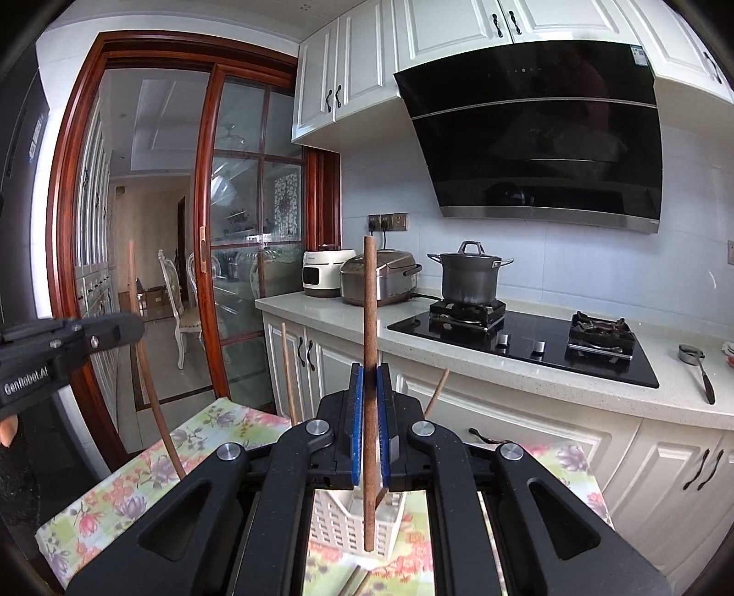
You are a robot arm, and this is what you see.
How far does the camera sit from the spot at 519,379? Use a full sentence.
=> From where the picture was taken, the spot at 519,379 is about 0.538 metres away.
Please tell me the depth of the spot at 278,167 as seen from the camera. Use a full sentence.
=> Seen from the camera, the spot at 278,167 lies at a depth of 1.462 metres.
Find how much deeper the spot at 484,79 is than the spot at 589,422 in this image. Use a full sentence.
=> Depth-wise, the spot at 484,79 exceeds the spot at 589,422 by 0.198 metres.
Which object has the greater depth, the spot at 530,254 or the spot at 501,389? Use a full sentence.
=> Comparing how far the spot at 530,254 and the spot at 501,389 are from the camera, the farther is the spot at 530,254.
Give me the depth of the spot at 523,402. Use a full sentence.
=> The depth at the spot at 523,402 is 0.555 metres.
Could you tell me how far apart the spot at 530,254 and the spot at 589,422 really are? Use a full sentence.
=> The spot at 530,254 and the spot at 589,422 sit about 0.735 metres from each other.
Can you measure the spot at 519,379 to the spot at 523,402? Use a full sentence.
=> The distance from the spot at 519,379 to the spot at 523,402 is 0.072 metres.
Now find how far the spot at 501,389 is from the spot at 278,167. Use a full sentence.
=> The straight-line distance between the spot at 278,167 and the spot at 501,389 is 1.565 metres.
